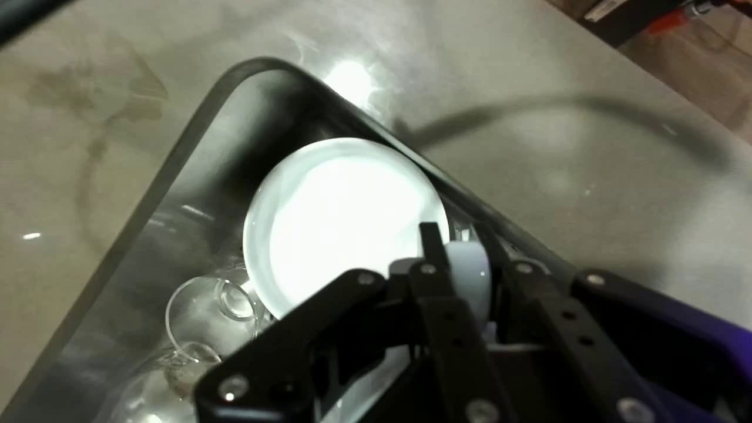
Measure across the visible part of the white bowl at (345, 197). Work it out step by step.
Actual size ≈ 15.4 cm
Opposite edges: (244, 251), (427, 178)
Apparent size = √((427 − 244)² + (251 − 178)²) = 197 px
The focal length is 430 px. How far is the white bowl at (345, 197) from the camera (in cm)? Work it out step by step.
Distance from the camera = focal length × actual size / apparent size = 430 × 15.4 / 197 = 33.6 cm
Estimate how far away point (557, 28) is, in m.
0.205
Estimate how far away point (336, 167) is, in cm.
35.1
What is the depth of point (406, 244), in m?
0.356
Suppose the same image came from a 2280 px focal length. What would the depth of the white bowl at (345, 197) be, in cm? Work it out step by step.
Distance from the camera = focal length × actual size / apparent size = 2280 × 15.4 / 197 = 178.2 cm
